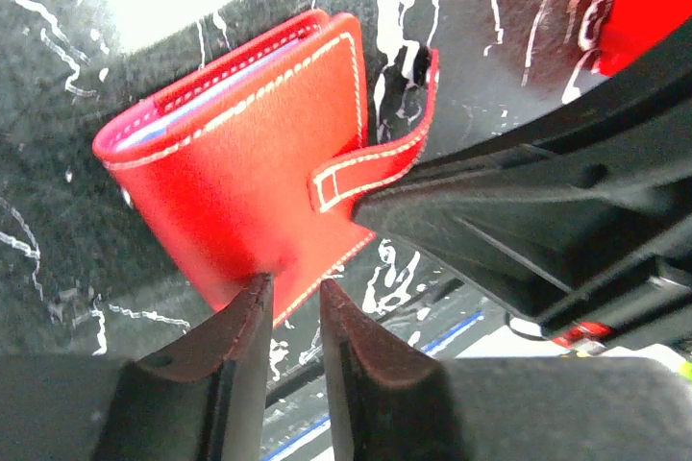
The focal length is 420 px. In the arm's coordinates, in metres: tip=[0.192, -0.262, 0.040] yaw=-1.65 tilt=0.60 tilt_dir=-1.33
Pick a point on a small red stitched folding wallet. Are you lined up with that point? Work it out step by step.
Small red stitched folding wallet: pixel (241, 162)
Spot straight below the gripper: (280, 268)
Gap right in the picture ≈ -0.014 m
Gap up in the picture ≈ 0.051 m
Picture right, in the arm's axes = (cos(yaw), sin(yaw)) = (cos(-1.65), sin(-1.65)) = (-0.079, -0.997)
Picture up, in the arm's axes = (-sin(yaw), cos(yaw)) = (0.997, -0.079)
Move = gap right × picture right + gap up × picture up = -0.014 × (-0.079, -0.997) + 0.051 × (0.997, -0.079) = (0.052, 0.010) m
Target = tip + move = (0.192, -0.262) + (0.052, 0.010) = (0.244, -0.252) m
Length of the move = √(0.052² + 0.010²) = 0.053 m
Lined up (within 0.02 m)? 0.053 ≥ 0.02, so no
